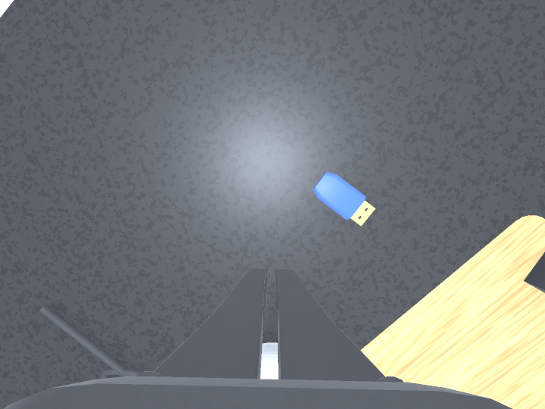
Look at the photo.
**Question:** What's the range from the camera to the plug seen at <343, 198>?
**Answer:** 14.9cm

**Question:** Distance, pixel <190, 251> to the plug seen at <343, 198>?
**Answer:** 10.7cm

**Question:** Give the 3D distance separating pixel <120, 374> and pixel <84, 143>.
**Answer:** 16.3cm

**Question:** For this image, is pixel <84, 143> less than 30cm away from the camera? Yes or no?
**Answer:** yes

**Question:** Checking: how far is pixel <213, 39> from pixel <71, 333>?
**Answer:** 22.2cm

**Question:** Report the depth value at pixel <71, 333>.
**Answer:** 17.1cm

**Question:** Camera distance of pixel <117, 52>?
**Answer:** 15.4cm

